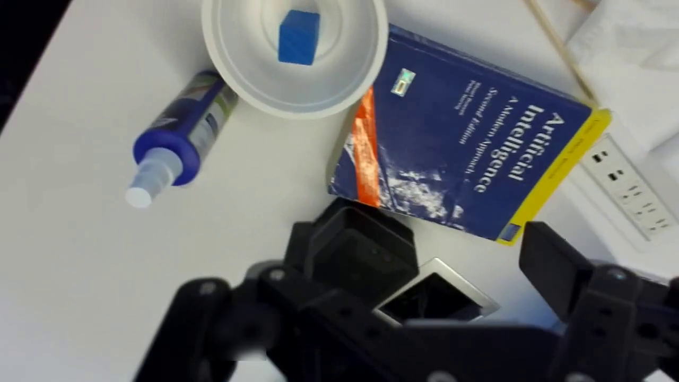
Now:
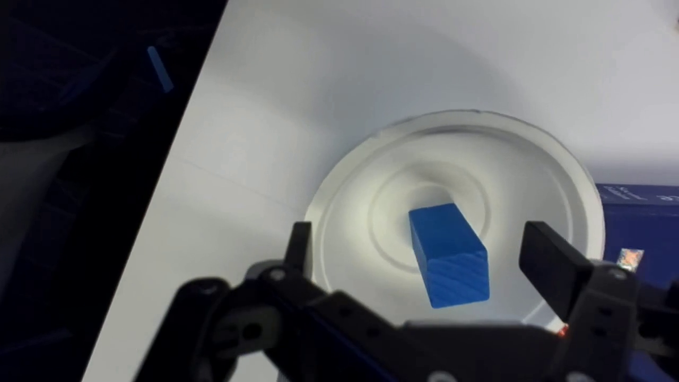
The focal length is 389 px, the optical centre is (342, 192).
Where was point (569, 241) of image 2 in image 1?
[372, 51]
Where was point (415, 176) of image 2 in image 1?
out of view
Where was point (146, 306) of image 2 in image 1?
[84, 24]
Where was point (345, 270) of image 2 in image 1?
[233, 33]
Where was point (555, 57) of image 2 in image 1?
out of view
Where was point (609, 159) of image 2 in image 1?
[423, 16]
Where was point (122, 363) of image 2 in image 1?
[58, 67]
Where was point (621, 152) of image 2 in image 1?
[431, 14]
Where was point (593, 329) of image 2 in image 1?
on the gripper
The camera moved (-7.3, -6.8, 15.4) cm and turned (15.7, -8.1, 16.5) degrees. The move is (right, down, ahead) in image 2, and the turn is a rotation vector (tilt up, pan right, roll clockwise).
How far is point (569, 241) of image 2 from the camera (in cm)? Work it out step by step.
In image 1: (372, 51)
Lens distortion: small
Corrected for the turn = (372, 51) rotated by (-15.7, 8.1, -16.5) degrees = (399, 151)
Shift in x = 399 - 569 = -170 px
Pixels from centre = 399 - 342 = 57 px
Depth = (focal length * move right - pixels from centre * move ahead) / shift = (389 * (-7.3) - 57 * 15.4) / (-170) = (-2839.7 - 877.8) / (-170) = -3717.5 / (-170) = 21.9 cm
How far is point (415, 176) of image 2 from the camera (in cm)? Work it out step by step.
In image 1: out of view, so can't triangulate
Estimated depth ~ 25.5 cm
